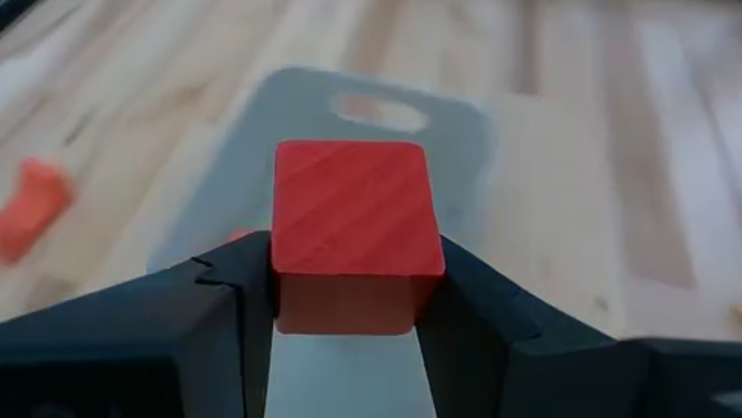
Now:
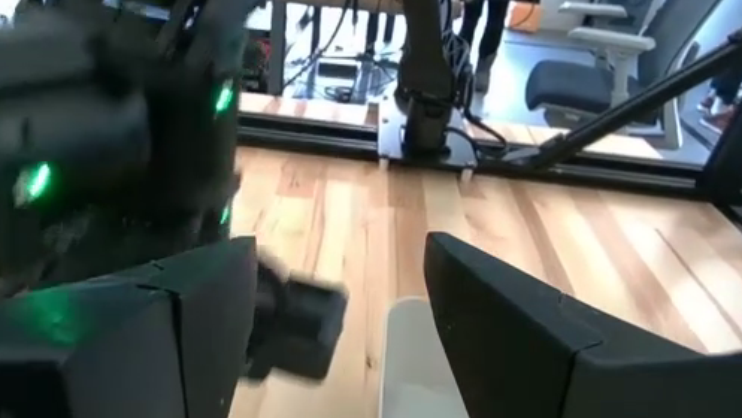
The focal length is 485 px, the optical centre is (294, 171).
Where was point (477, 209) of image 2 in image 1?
[466, 1]
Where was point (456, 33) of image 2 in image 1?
out of view
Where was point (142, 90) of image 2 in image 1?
moved
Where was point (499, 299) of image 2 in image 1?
on the gripper
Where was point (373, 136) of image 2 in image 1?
out of view
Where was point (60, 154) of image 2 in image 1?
moved
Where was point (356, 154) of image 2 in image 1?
out of view
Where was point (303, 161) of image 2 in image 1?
out of view
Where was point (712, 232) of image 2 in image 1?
out of view
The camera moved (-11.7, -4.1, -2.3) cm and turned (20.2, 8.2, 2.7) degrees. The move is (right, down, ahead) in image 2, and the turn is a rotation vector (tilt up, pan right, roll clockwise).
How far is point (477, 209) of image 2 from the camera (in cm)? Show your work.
In image 1: (466, 1)
Lens distortion: small
Without the rotation = (466, 1) rotated by (-20.2, -8.2, -2.7) degrees = (380, 176)
Shift in x = 380 - 477 = -97 px
Pixels from centre = 380 - 294 = 86 px
Depth = (focal length * move right - pixels from centre * move ahead) / shift = (485 * (-11.7) - 86 * (-2.3)) / (-97) = (-5674.5 - (-197.8)) / (-97) = -5476.7 / (-97) = 56.5 cm
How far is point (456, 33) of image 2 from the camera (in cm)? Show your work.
In image 1: out of view, so can't triangulate
Depth by eye ~ 51.6 cm
